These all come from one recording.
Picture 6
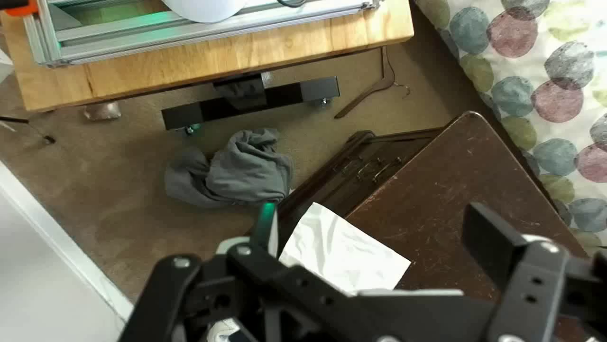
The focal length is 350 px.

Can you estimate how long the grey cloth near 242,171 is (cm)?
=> 46.2 cm
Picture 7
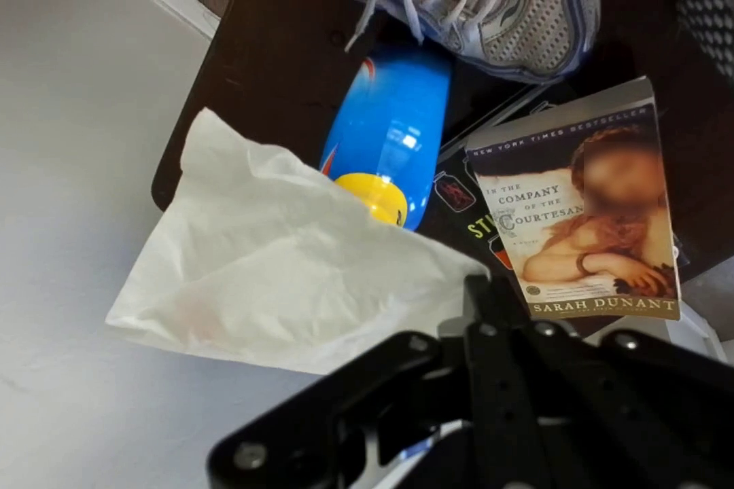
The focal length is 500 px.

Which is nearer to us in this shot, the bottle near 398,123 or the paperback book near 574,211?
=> the bottle
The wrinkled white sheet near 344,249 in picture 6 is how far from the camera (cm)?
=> 58.8 cm
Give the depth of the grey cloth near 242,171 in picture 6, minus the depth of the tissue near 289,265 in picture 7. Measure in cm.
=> 101.3 cm
